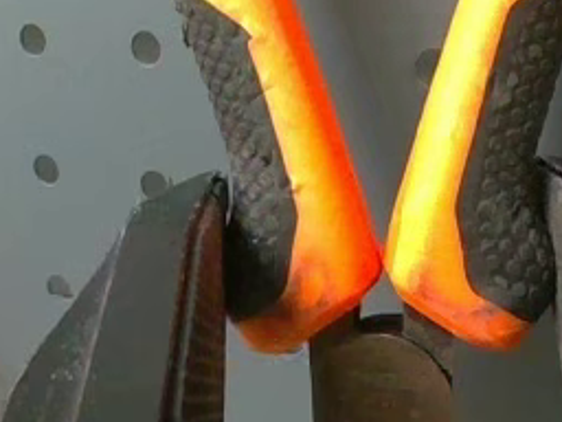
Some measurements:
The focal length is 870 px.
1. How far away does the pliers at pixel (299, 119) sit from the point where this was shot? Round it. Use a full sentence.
The pliers at pixel (299, 119) appears at a camera distance of 9 centimeters.
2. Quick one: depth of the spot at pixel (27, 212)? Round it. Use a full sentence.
From where the picture was taken, the spot at pixel (27, 212) is about 17 centimeters away.
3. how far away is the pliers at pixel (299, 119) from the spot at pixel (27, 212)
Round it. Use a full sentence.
distance from the spot at pixel (27, 212) to the pliers at pixel (299, 119) is roughly 9 centimeters
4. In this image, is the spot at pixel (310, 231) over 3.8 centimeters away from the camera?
yes
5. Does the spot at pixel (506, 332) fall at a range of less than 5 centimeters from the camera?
no
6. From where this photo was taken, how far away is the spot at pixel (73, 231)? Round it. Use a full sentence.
The camera is separated from the spot at pixel (73, 231) by 16 centimeters.
